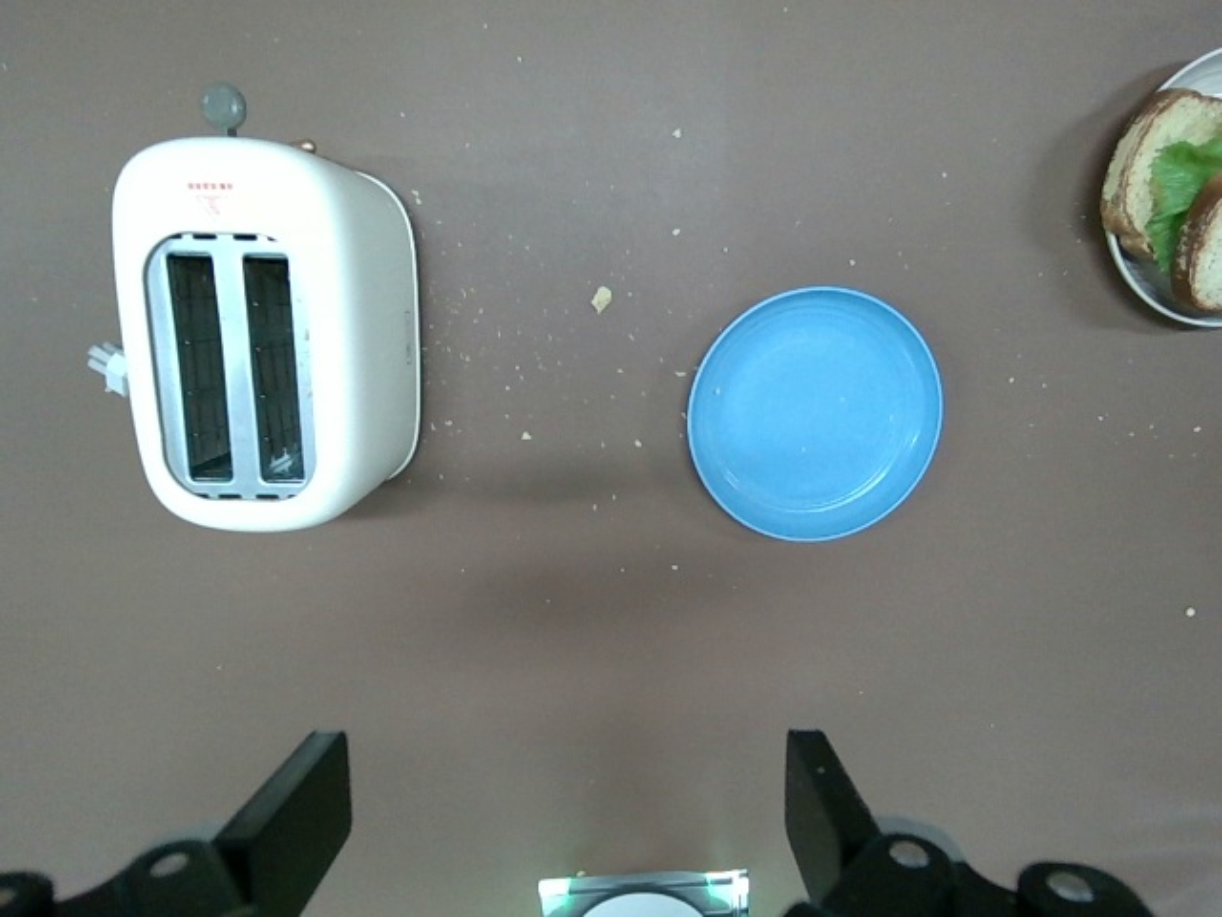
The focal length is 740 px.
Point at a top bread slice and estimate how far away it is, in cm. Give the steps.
Position in the image: (1190, 266)
Edge pixels: (1196, 197), (1196, 312)
Apparent size = 312 - 197 = 115 px
True size ≈ 7.9 cm
Distance from the camera = focal length * true size / apparent size = 740 * 7.9 / 115 = 50.8 cm
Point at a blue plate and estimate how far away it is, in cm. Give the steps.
Position in the image: (816, 392)
Edge pixels: (688, 413), (942, 413)
Apparent size = 942 - 688 = 254 px
True size ≈ 19.8 cm
Distance from the camera = focal length * true size / apparent size = 740 * 19.8 / 254 = 57.7 cm
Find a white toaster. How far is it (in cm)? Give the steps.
Position in the image: (264, 258)
Edge pixels: (255, 140), (255, 530)
Apparent size = 530 - 140 = 390 px
True size ≈ 21.6 cm
Distance from the camera = focal length * true size / apparent size = 740 * 21.6 / 390 = 41.0 cm
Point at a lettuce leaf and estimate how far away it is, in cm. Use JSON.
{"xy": [1186, 163], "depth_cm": 50.8}
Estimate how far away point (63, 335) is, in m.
0.564
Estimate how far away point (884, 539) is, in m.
0.616
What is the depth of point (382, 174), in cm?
54.2
